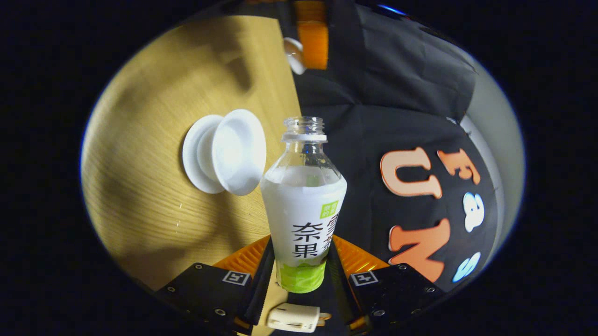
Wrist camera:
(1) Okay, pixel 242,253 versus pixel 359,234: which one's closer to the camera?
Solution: pixel 242,253
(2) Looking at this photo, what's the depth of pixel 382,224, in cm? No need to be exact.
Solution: 44 cm
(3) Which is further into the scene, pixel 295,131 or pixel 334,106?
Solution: pixel 334,106
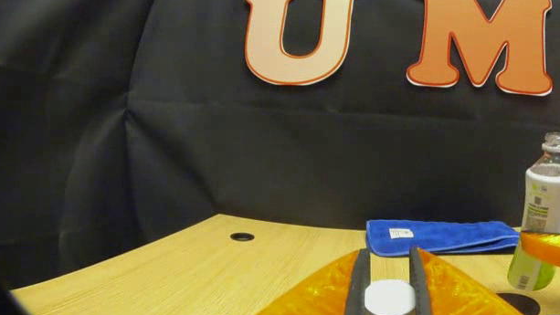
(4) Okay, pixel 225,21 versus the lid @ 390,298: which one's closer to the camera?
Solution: the lid @ 390,298
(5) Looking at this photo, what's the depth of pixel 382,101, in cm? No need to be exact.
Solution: 60 cm
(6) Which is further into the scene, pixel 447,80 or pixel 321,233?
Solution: pixel 321,233
